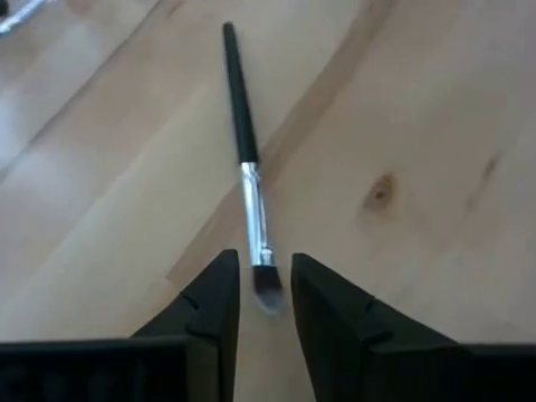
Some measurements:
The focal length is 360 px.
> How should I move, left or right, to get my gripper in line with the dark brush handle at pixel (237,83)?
Left.
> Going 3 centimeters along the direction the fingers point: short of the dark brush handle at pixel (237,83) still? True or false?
True.
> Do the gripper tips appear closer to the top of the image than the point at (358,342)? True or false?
True.
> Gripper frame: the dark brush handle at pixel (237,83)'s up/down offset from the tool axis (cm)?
Up 5.1 centimeters.
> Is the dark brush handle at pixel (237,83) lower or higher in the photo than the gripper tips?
Higher.
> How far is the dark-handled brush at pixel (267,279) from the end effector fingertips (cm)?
1.2 centimeters.
